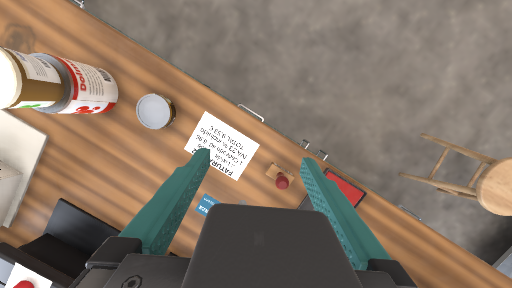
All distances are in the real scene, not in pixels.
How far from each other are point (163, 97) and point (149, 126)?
71 millimetres

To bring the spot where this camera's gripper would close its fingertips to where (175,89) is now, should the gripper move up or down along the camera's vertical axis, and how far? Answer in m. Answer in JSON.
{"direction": "up", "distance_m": 0.140}

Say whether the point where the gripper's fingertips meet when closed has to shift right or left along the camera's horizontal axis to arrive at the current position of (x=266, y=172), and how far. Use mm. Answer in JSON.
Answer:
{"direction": "right", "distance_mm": 24}

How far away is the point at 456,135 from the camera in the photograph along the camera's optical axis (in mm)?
1291

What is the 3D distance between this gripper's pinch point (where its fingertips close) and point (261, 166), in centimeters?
28.3

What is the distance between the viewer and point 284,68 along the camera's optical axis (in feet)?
4.14

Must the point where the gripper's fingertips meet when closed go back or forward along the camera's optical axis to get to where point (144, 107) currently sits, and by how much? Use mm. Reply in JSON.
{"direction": "forward", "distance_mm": 240}

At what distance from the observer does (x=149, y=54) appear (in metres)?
0.42

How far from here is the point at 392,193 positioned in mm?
1376

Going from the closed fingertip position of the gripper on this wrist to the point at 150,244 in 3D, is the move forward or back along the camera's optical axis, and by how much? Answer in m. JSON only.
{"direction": "back", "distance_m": 0.097}

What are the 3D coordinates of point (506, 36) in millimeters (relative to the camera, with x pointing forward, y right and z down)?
(1181, 1581, -678)

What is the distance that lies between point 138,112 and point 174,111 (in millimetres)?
74

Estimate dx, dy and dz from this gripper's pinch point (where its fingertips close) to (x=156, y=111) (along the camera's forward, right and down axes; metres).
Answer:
(0.241, -0.217, -0.086)

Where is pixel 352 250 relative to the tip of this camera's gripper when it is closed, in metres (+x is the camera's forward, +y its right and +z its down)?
(-0.089, 0.041, 0.030)

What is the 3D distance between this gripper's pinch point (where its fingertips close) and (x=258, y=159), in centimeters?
27.9

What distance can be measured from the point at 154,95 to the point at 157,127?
6.8 cm

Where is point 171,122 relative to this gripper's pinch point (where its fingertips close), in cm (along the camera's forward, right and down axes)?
(25.9, -19.3, -6.5)

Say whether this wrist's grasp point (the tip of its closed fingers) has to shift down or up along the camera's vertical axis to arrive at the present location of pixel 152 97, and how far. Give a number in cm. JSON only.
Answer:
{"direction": "up", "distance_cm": 11.6}

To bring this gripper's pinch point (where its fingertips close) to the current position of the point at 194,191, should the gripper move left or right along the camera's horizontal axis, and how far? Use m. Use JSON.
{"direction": "left", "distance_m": 0.040}

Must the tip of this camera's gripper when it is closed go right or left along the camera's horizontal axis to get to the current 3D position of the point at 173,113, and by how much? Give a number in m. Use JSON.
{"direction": "left", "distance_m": 0.185}
